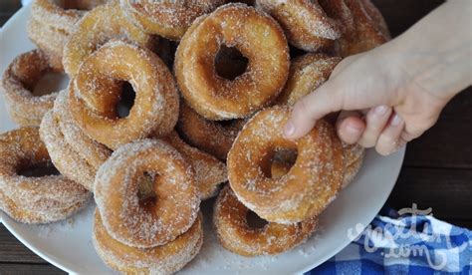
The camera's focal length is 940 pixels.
**what is distance of the doughnut at [300, 178] to the camera
(Unit: cm) Format: JSON**
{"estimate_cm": 68.0}

**what's the real distance the doughnut at [300, 178] to the spot at pixel [210, 138]
(Unit: cm) Format: JSON**
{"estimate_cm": 11.0}

**From where this photo was taken, how far away is the spot at pixel [406, 130] (cm)? Format: JSON**
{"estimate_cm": 72.7}

**Can you tell me whether the spot at pixel [442, 42] or the spot at pixel [210, 138] is closer to the camera? Format: JSON**
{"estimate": "spot at pixel [442, 42]"}

**Tell me the distance between the spot at pixel [172, 227] and the spot at pixel [442, 42]. (Unit: cm) Format: JSON**
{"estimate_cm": 23.8}

**Give me the depth of the spot at pixel [172, 227]. (Unit: cm) Format: JSON**
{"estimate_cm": 70.4}

